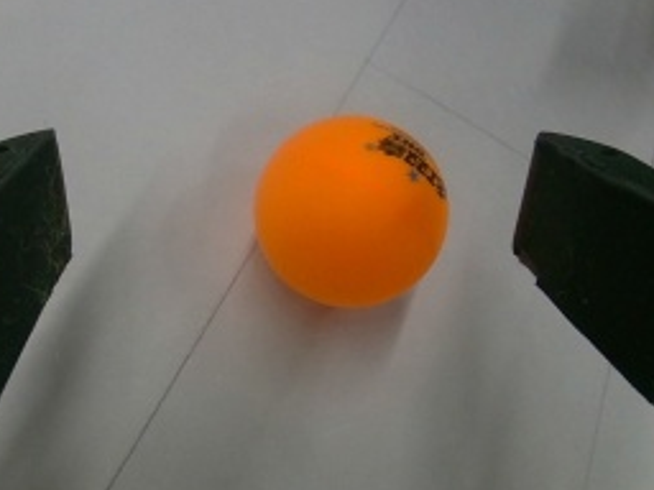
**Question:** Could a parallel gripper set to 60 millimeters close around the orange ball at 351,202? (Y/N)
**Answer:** Y.

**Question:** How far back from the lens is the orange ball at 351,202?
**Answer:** 0.099 meters.

